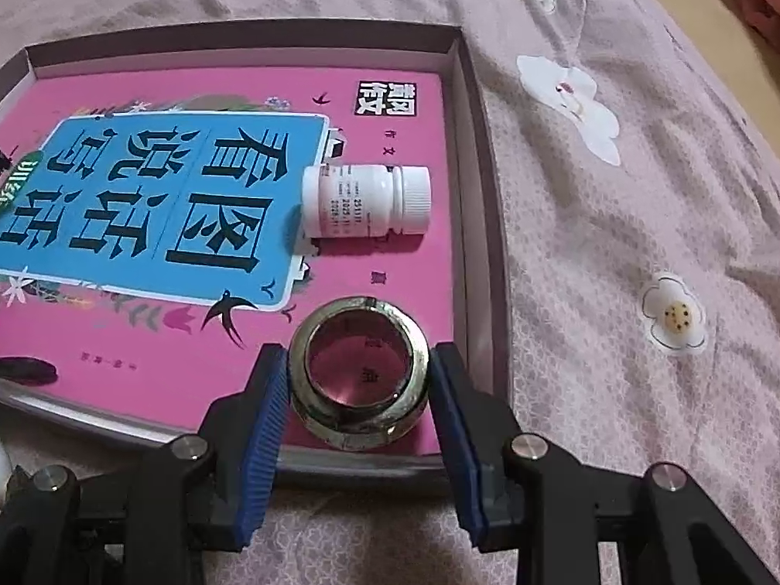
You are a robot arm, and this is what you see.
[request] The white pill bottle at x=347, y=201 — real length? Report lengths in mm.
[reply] 46 mm
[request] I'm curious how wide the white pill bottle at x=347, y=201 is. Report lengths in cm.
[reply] 2.6 cm
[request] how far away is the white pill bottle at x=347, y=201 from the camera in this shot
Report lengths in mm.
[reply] 166 mm
